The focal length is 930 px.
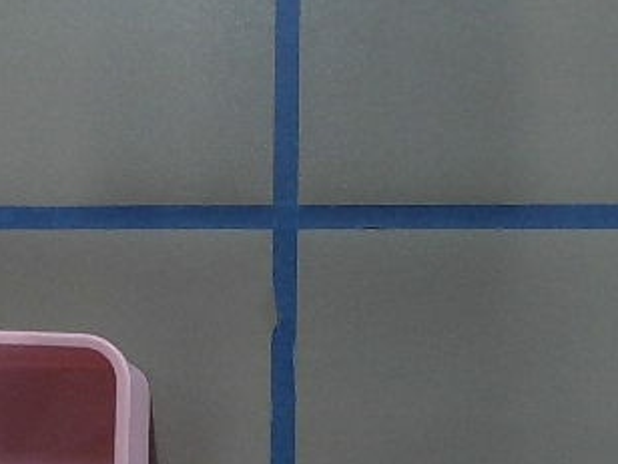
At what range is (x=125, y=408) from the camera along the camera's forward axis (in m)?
0.275

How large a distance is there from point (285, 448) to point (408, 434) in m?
0.050

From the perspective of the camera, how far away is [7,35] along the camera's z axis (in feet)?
1.301

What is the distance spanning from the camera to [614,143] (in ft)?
1.302

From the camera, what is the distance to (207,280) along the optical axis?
15.16 inches

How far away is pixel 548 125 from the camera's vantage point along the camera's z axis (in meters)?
0.397

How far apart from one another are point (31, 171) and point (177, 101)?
0.229ft

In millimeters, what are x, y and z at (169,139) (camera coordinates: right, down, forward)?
(-59, -39, 392)

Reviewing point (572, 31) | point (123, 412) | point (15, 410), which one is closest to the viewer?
point (123, 412)

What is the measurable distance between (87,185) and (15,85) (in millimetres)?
55

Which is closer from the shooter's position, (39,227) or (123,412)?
(123,412)

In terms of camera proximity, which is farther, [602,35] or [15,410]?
[602,35]

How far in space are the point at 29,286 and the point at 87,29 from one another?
11.4 centimetres

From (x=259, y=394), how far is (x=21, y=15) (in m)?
0.194

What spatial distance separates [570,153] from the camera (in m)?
0.396

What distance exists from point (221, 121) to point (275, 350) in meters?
0.099

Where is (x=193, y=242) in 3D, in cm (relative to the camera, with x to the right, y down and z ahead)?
(-4.8, 0.4, 38.7)

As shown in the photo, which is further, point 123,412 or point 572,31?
point 572,31

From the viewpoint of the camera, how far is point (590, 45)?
40.2cm

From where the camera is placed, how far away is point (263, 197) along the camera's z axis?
39.0cm

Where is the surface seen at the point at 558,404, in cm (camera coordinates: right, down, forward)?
(9.9, 6.9, 38.3)

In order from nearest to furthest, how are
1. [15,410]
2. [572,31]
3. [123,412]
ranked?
[123,412]
[15,410]
[572,31]

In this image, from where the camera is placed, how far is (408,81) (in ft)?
1.306
